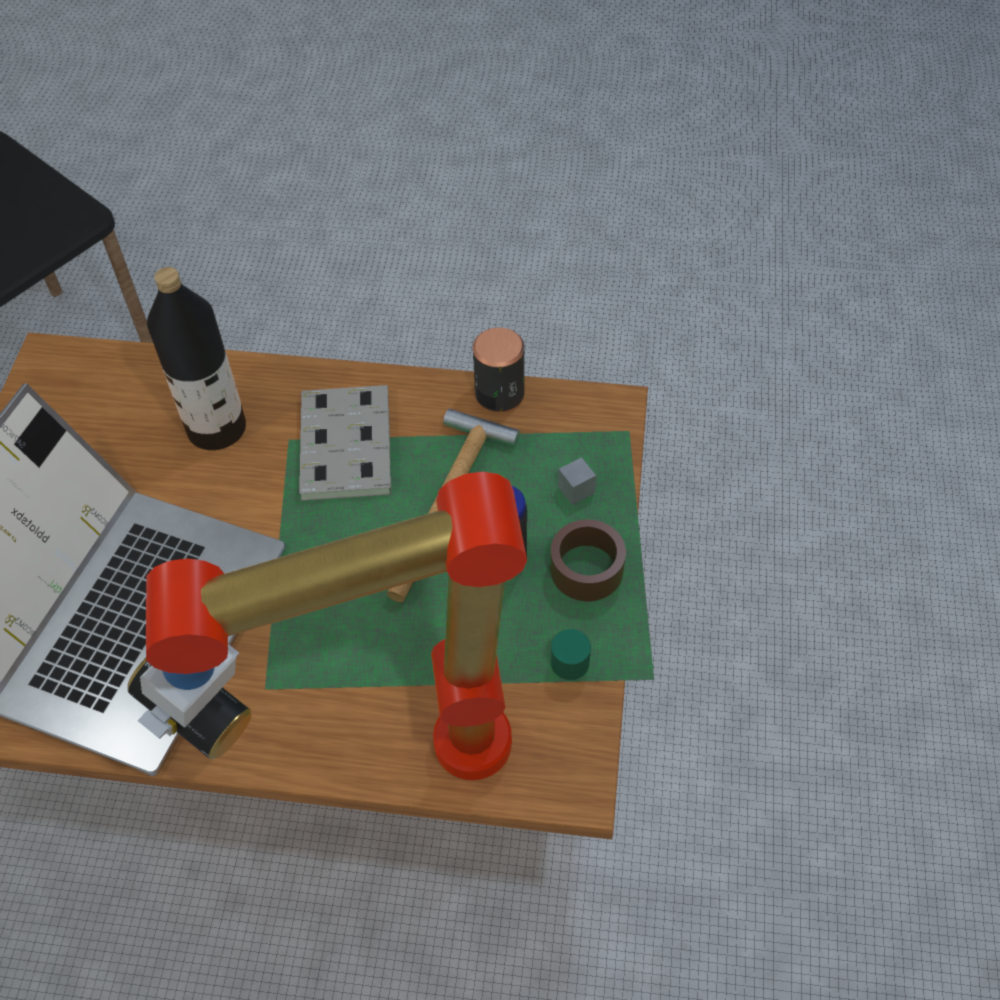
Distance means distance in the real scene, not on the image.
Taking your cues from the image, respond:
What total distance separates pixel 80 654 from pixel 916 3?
3.024 metres

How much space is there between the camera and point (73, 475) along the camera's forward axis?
5.483 ft

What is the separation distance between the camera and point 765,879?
2123 millimetres

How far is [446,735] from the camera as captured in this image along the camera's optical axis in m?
1.513

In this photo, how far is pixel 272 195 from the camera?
3.107m

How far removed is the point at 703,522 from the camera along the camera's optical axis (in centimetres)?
253.6

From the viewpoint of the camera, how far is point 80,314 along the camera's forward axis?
2889 mm

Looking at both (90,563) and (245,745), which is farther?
(90,563)

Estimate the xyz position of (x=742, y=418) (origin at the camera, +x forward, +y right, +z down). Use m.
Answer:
(2.686, 0.523, -0.176)

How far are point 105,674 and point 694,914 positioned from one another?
1.079 m

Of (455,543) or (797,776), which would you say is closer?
(455,543)

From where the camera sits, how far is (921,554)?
2.485m

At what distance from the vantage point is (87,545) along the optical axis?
168.6cm

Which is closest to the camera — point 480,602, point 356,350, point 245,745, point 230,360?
point 480,602

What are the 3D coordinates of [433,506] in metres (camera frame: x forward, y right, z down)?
(1.717, -0.092, 0.009)

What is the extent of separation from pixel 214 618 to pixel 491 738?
486 millimetres

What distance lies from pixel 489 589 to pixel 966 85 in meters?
2.733
